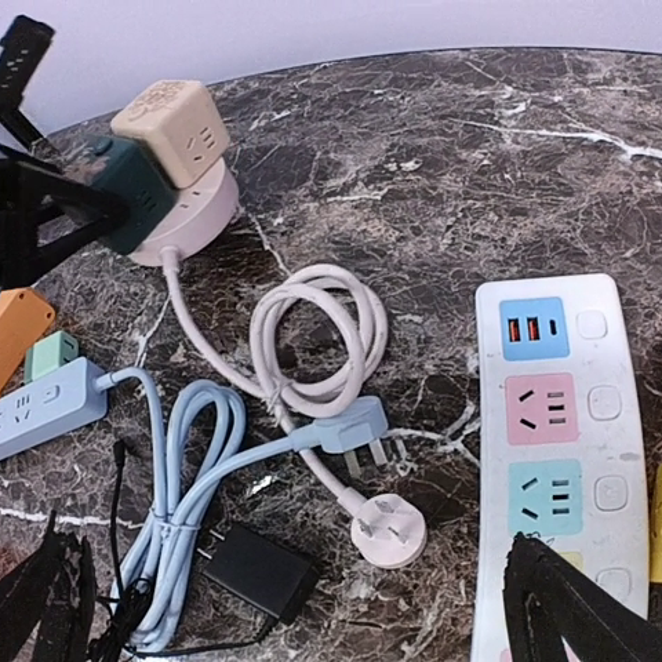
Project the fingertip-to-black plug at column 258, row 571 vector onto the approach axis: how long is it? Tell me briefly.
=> The black plug at column 258, row 571 is 7.8 cm ahead.
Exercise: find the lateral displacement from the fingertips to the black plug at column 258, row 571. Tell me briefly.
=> Approximately 2.5 cm left.
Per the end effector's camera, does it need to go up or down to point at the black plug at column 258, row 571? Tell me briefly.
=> Nudge it down.
